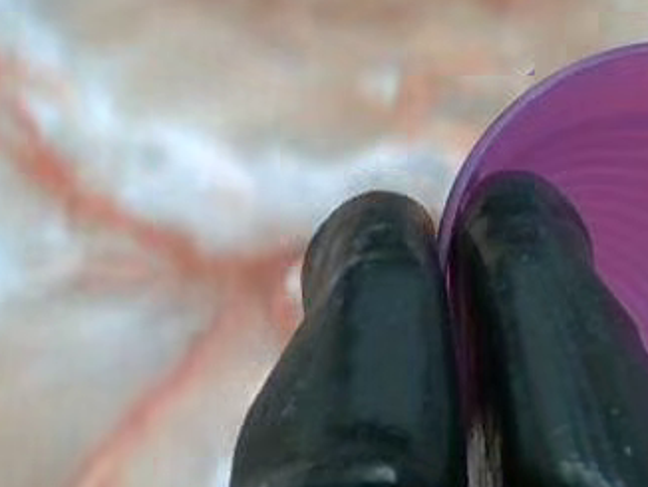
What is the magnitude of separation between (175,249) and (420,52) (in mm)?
155

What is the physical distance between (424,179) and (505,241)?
0.670 feet

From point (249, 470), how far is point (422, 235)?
1.22 inches

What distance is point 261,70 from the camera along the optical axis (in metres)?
0.322

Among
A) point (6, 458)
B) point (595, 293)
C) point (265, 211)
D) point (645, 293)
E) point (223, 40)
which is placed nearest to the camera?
point (595, 293)

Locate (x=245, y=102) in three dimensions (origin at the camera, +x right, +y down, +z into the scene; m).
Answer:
(-0.028, -0.052, 0.306)

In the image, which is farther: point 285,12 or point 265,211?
point 285,12

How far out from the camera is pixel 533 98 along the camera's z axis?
107mm

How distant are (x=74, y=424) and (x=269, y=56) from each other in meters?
0.182

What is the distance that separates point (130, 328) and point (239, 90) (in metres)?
0.122

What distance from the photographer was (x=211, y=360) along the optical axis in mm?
217

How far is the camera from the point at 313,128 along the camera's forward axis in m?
0.299

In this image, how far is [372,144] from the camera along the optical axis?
29.6 centimetres

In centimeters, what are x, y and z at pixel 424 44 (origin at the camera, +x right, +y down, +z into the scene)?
(4.4, -8.6, 35.1)

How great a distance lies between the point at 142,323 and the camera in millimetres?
225

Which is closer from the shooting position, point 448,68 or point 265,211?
point 265,211

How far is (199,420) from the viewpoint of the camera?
203 mm

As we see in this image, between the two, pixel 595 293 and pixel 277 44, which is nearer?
pixel 595 293

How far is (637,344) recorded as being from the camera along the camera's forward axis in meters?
0.067

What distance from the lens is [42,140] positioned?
27.8 cm

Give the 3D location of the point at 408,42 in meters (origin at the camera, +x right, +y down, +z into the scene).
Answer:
(0.037, -0.086, 0.351)

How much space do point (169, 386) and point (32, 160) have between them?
103 mm

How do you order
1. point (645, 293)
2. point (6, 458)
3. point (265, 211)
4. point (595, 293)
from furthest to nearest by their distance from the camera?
point (265, 211)
point (6, 458)
point (645, 293)
point (595, 293)
